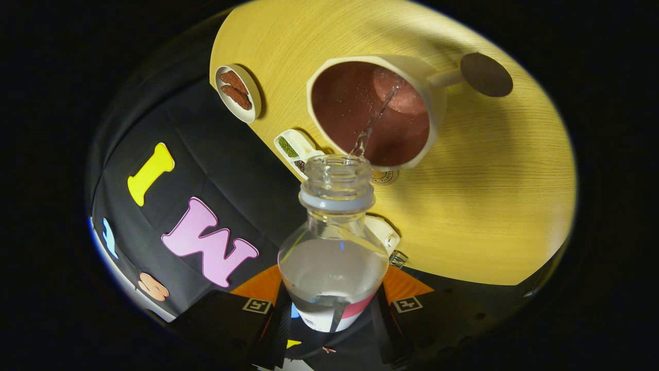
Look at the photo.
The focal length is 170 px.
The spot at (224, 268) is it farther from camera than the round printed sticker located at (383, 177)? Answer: yes
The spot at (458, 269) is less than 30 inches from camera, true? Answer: yes
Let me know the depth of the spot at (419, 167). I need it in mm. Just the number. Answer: 207
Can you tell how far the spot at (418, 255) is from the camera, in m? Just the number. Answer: 0.466
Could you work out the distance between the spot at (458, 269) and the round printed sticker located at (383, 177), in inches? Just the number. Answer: 16.4
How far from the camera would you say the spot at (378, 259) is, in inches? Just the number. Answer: 3.3
